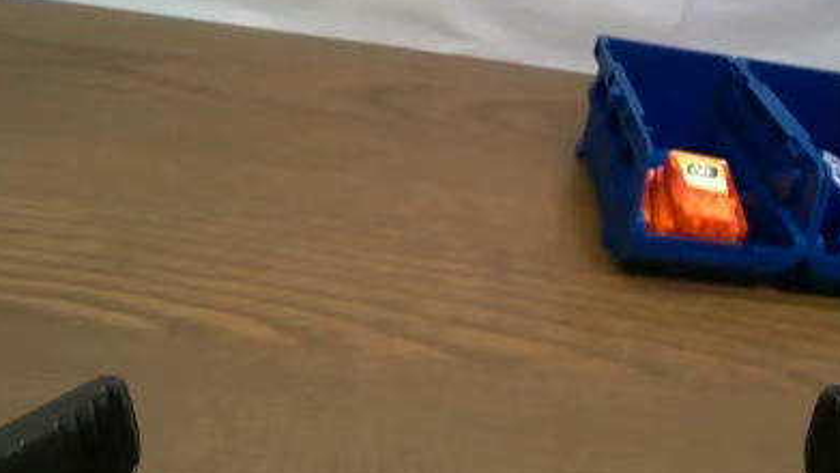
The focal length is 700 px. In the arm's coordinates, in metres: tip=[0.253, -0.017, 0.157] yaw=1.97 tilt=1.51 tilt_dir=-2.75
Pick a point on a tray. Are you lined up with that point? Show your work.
Tray: at (609, 151)
Spot straight below the gripper: below the picture
Gap right in the picture: about 0.092 m
Gap up in the picture: about 0.313 m
Picture right, in the arm's axes = (cos(yaw), sin(yaw)) = (cos(1.97), sin(1.97)) = (-0.389, 0.921)
Picture up, in the arm's axes = (-sin(yaw), cos(yaw)) = (-0.921, -0.389)
Move = gap right * picture right + gap up * picture up = 0.092 * (-0.389, 0.921) + 0.313 * (-0.921, -0.389) = (-0.324, -0.037) m
Target = tip + move = (0.253, -0.017) + (-0.324, -0.037) = (-0.071, -0.054) m
Length of the move = sqrt((-0.324)^2 + (-0.037)^2) = 0.326 m
Lined up (within 0.02 m)? 0.326 >= 0.02, so no
